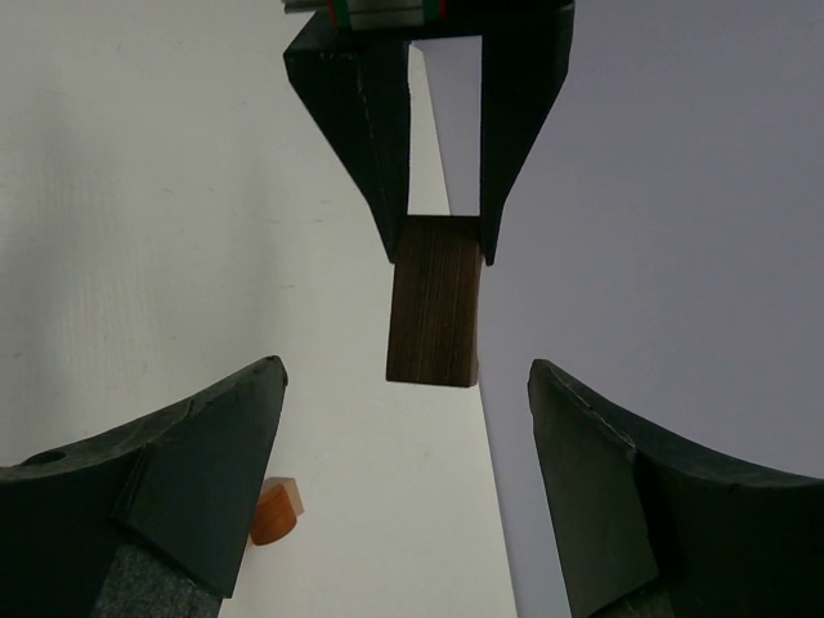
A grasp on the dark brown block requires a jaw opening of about 0.030 metres.
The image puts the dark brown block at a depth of 0.177 metres.
